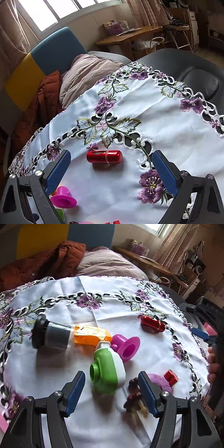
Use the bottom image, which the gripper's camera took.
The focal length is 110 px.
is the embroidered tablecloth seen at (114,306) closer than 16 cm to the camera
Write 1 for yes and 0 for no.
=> 0
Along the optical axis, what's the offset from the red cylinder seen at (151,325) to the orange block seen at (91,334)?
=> -8.3 cm.
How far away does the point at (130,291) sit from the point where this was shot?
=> 35.3 cm.
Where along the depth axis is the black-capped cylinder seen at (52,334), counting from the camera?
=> 14.1 cm.
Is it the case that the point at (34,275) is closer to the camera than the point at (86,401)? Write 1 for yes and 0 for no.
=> 0
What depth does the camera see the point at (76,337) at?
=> 17.9 cm.
